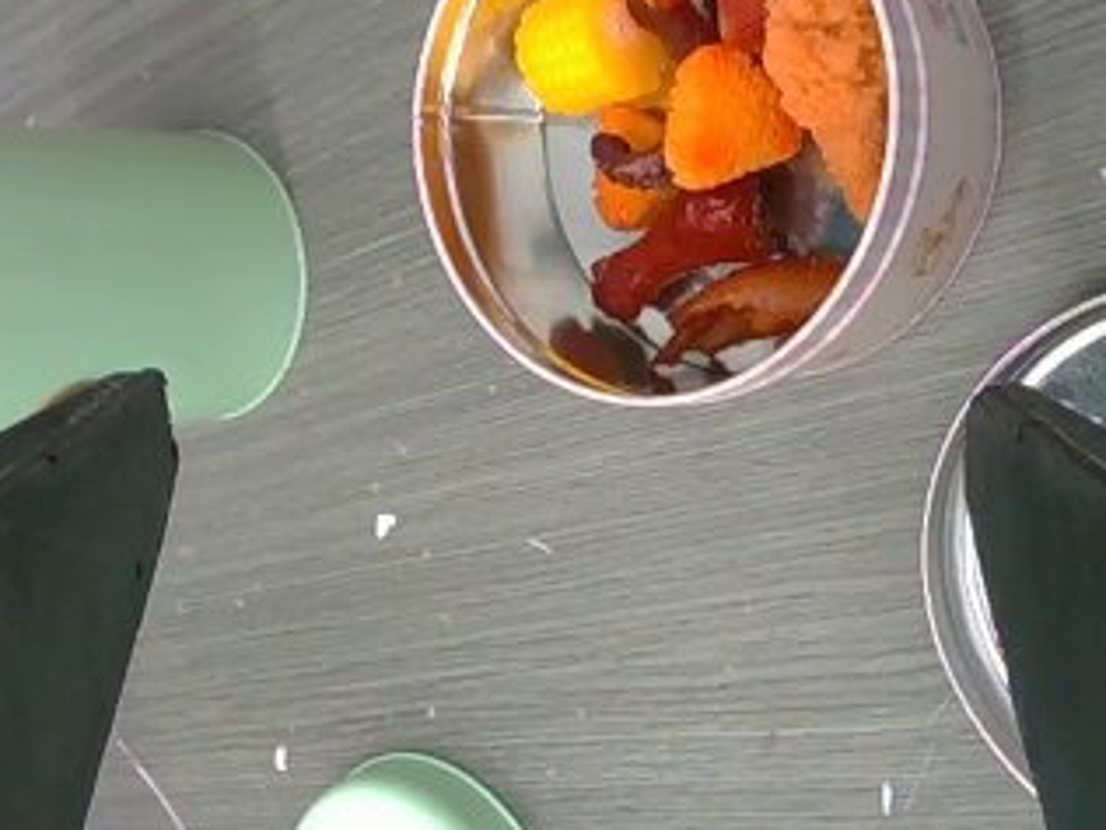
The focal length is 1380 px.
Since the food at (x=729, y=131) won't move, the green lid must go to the right in the image to meet it.
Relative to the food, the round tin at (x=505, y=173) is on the left in the image.
